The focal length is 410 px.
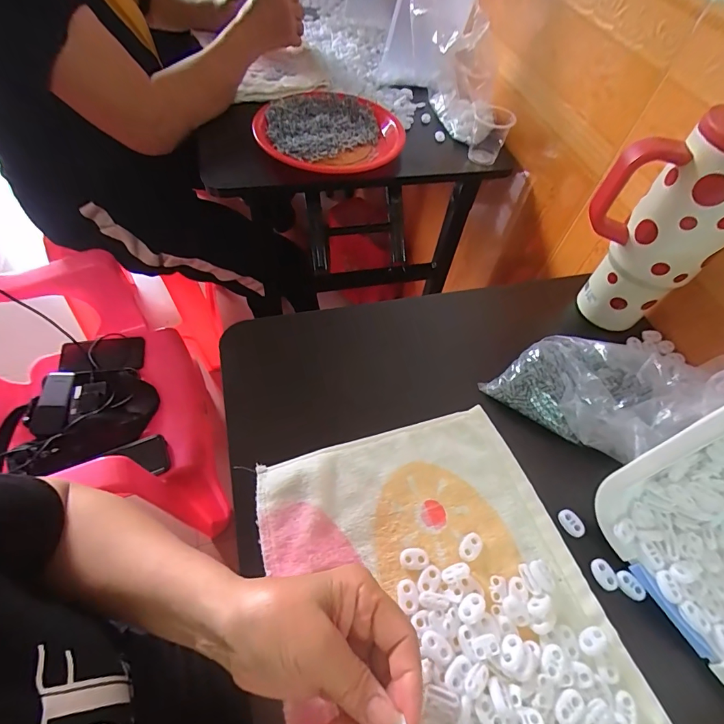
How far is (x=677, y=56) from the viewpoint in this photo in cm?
43.2

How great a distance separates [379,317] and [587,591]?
312 mm

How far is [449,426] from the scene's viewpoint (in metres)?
0.385

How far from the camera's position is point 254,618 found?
0.221 meters

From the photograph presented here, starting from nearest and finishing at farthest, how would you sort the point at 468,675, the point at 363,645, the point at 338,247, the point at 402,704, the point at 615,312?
the point at 402,704 → the point at 363,645 → the point at 468,675 → the point at 615,312 → the point at 338,247

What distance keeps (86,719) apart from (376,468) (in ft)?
0.766

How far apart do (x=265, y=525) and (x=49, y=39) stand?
71.3cm

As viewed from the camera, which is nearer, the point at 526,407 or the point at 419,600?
the point at 419,600

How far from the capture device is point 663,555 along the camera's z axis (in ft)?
1.042

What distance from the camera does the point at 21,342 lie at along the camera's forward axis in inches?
33.63

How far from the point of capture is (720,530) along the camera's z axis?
33.4cm

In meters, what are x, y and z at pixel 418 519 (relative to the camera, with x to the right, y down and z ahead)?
(0.046, 0.130, 0.336)

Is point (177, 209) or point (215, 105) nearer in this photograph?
point (215, 105)

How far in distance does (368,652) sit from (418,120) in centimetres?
80.6

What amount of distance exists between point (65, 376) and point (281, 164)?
0.658 metres

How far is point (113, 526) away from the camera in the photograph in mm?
309

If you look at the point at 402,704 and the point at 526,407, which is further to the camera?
the point at 526,407

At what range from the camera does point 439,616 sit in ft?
0.958

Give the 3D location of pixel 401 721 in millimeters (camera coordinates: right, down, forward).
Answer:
(20, 182, 207)

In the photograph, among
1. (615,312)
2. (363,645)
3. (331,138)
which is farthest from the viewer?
(331,138)

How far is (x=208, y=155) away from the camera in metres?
0.677

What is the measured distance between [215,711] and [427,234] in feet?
3.951

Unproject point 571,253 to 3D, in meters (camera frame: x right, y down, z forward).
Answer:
(0.321, -0.166, 0.627)
